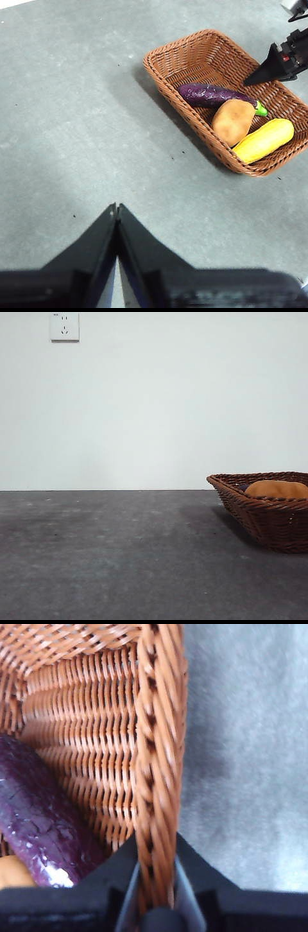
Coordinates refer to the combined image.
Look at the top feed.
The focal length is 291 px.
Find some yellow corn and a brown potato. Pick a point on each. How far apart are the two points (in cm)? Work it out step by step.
Yellow corn: at (265, 140), depth ≈ 47.1 cm
Brown potato: at (233, 121), depth ≈ 47.6 cm
Gap across the image ≈ 5.8 cm
Depth gap = 47.6 - 47.1 = 0.5 cm
Total distance = √(gap across the image² + depth gap²) = √(5.8² + 0.5²) = 5.8 cm
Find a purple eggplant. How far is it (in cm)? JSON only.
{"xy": [211, 95], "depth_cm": 52.0}
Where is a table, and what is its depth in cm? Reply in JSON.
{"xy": [35, 128], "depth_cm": 50.7}
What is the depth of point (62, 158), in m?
0.48
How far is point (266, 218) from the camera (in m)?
0.45
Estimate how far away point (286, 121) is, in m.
0.49
